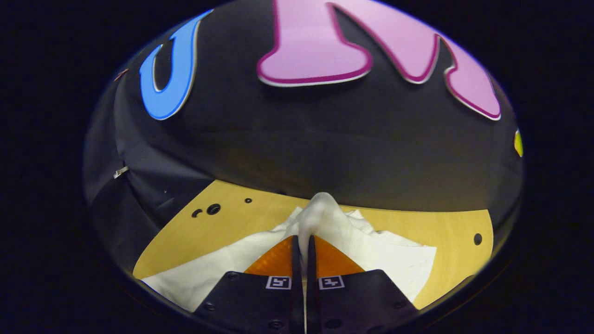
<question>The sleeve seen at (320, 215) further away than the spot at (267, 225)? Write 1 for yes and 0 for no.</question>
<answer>0</answer>
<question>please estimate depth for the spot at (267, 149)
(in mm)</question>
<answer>268 mm</answer>
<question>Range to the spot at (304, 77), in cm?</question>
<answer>13.3 cm</answer>
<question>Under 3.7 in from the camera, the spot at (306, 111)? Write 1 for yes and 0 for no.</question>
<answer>0</answer>
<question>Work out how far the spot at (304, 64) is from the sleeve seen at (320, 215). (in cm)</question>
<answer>19.1 cm</answer>
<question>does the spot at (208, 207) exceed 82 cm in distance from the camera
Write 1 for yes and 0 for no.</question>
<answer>0</answer>
